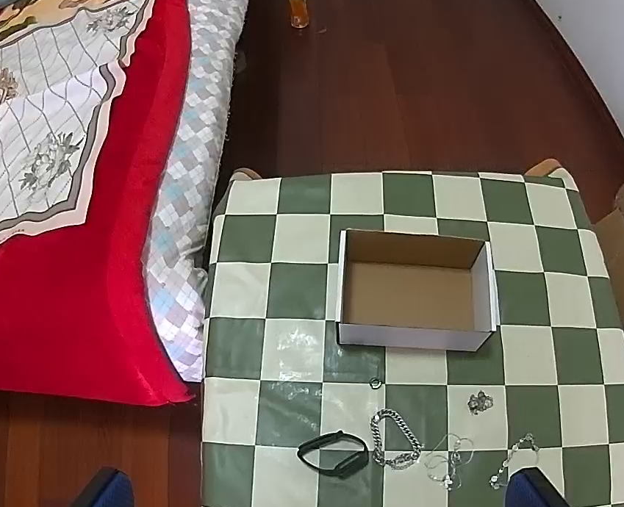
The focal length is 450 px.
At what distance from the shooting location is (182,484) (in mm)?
866

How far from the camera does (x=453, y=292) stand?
570mm

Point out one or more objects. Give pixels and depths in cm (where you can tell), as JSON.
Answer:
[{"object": "tiny dark ring", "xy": [375, 384]}, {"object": "thick silver chain", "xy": [394, 441]}, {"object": "thin tangled chain", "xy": [451, 465]}, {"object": "black band", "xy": [331, 452]}, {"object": "beaded bracelet", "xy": [514, 461]}, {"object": "bottle", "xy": [298, 4], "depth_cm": 157.3}]

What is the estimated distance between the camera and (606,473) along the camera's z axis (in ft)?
1.417

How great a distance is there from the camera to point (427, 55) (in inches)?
60.45

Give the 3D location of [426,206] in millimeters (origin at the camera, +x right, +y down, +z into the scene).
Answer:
(165, -71, 641)

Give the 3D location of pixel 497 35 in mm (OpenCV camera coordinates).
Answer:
(749, -945, 1619)

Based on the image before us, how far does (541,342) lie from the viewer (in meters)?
0.528

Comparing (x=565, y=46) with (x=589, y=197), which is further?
(x=565, y=46)

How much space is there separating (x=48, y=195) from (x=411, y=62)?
1.306 m

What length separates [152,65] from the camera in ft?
2.599

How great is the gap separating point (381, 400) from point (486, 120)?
114.9 centimetres

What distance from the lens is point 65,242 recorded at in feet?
1.910

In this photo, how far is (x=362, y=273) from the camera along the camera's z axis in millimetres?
591

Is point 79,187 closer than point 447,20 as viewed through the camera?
Yes

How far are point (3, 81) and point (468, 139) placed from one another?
4.354ft

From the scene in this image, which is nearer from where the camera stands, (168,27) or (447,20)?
(168,27)

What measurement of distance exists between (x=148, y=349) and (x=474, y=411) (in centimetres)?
45.0
